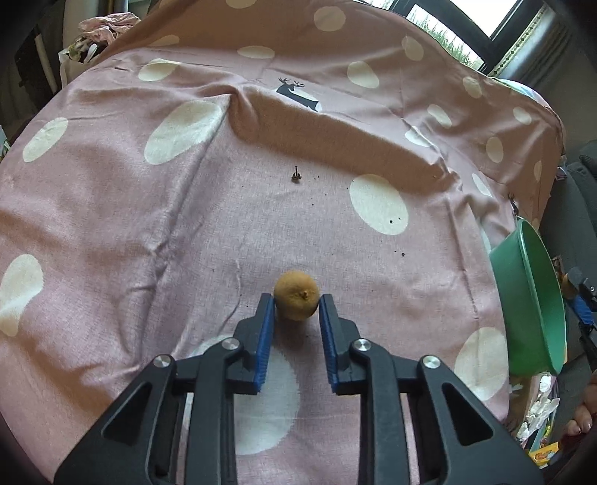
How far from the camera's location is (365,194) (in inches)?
7.86

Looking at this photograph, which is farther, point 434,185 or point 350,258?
point 434,185

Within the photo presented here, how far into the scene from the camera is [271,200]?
0.531ft

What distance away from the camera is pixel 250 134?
176 mm

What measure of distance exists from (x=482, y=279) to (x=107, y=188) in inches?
12.75

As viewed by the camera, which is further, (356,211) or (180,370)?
(356,211)

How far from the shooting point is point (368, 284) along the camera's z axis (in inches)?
6.07

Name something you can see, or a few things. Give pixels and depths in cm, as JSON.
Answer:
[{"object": "cloth", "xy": [149, 223], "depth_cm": 9.5}]

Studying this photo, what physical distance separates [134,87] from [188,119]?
12.4 cm

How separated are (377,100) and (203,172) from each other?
1.066ft

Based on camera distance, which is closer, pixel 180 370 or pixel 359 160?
pixel 180 370

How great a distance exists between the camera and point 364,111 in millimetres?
281

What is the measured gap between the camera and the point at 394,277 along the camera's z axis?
0.164m

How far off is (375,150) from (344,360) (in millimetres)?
199

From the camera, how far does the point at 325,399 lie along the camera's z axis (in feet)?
0.355

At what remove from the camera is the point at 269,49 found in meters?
0.306

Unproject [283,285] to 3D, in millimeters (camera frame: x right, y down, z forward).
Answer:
(-8, 21, 114)

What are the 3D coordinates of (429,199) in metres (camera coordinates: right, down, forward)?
(0.146, -0.051, 0.224)
